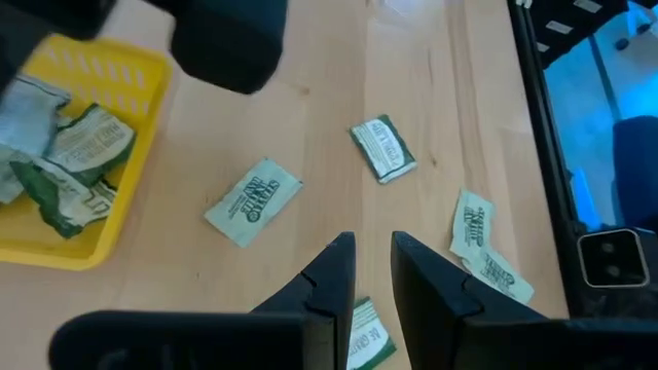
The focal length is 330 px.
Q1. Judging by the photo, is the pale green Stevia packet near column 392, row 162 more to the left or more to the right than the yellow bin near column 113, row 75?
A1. Right.

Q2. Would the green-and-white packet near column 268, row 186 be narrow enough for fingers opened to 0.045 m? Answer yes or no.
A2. Yes.

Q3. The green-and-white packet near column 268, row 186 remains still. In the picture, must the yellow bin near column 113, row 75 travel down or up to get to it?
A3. Down.

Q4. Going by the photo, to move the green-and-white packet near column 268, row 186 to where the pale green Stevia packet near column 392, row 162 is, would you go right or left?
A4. Right.

